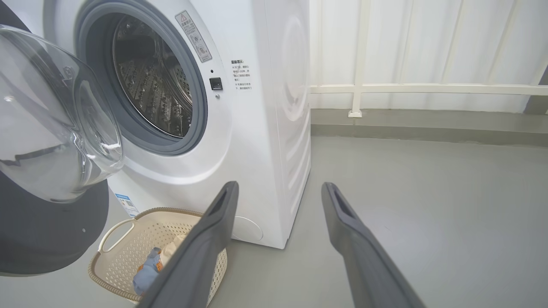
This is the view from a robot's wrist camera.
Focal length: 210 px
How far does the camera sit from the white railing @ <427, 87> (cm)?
Roughly 101.7cm
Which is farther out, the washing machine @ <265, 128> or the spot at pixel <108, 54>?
The spot at pixel <108, 54>
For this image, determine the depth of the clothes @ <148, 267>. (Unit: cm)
Roughly 51.9cm
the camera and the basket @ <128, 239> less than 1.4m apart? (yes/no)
Yes
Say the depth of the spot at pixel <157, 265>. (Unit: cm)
Roughly 51.8cm
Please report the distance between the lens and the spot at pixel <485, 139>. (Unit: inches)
Roughly 36.4in
